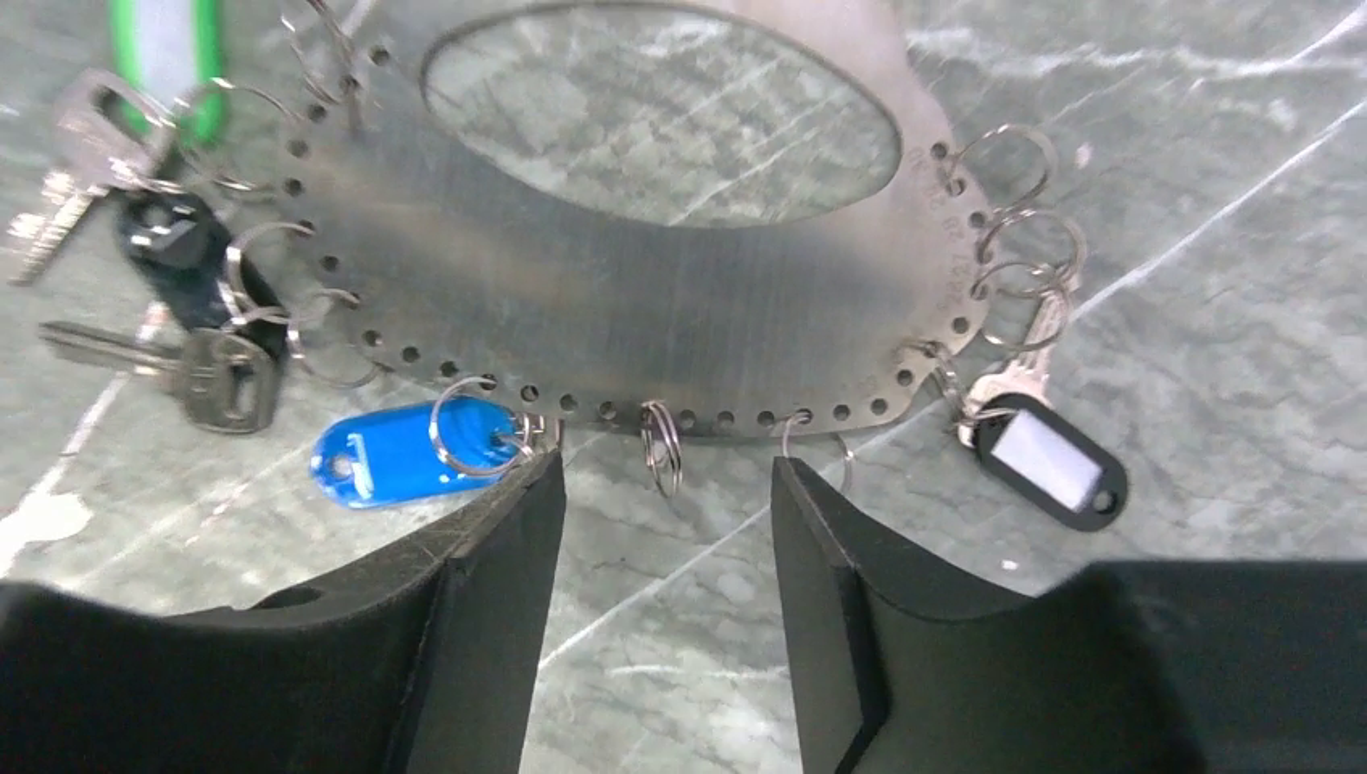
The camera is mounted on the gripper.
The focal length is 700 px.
<question>Is the black-tagged key near (1037, 452) over 0.01 m across? Return JSON.</question>
<answer>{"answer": true}</answer>
<question>To reach the black-tagged key near (1037, 452), which vertical direction in the picture must the green-tagged key near (168, 41) travel? Return JSON.</question>
<answer>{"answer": "down"}</answer>
<question>Move the blue-tagged key near (378, 468), not the camera: which way, horizontally, gets it centred in the image? Return JSON.</question>
<answer>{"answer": "right"}</answer>
<question>vertically in the picture, does the green-tagged key near (168, 41) go down or up to reach the blue-tagged key near (378, 468)? Return JSON.</question>
<answer>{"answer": "down"}</answer>
